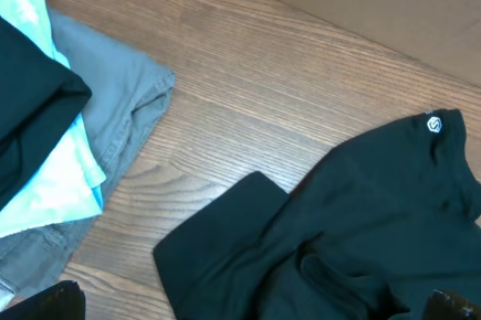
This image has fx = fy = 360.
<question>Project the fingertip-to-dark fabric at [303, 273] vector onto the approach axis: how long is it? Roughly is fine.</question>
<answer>Roughly 231 mm.</answer>
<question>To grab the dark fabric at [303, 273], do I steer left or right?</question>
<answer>Right.</answer>
